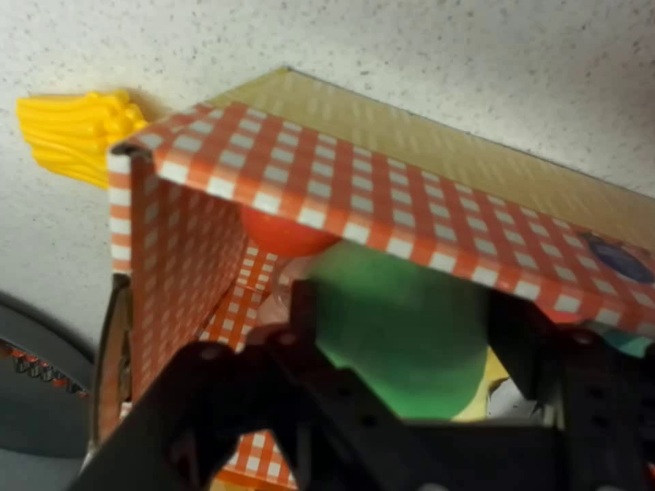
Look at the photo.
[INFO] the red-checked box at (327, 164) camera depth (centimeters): 13.1
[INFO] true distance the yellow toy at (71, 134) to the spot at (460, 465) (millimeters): 192
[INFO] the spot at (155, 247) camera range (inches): 5.5
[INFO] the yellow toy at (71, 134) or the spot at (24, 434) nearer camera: yellow toy at (71, 134)
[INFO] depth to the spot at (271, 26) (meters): 0.183
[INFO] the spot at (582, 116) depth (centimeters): 19.2
